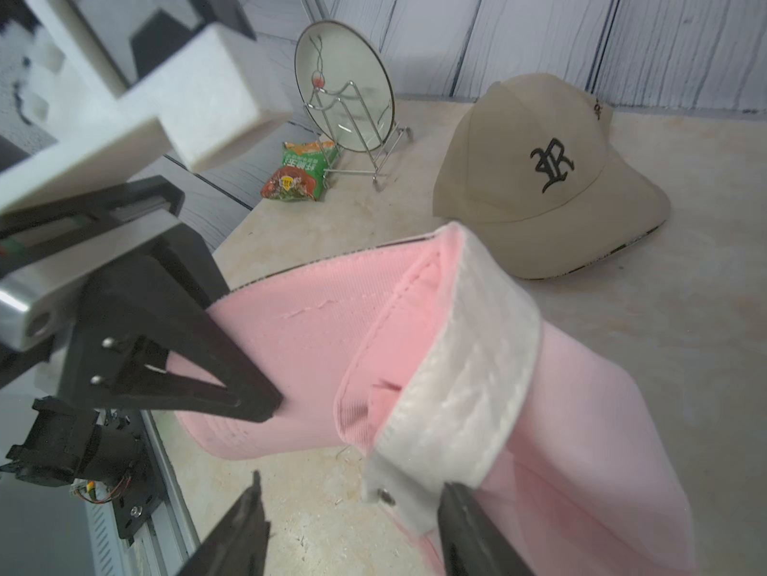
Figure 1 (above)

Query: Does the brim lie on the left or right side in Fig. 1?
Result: Right.
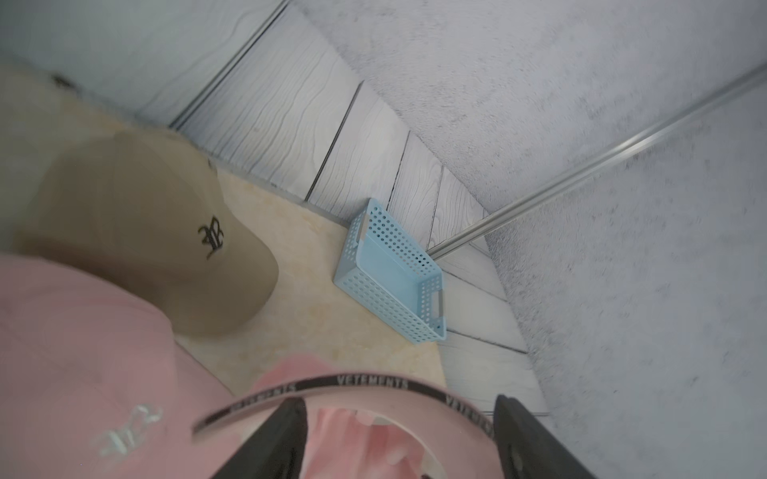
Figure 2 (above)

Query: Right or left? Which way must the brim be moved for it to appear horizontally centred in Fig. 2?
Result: Right.
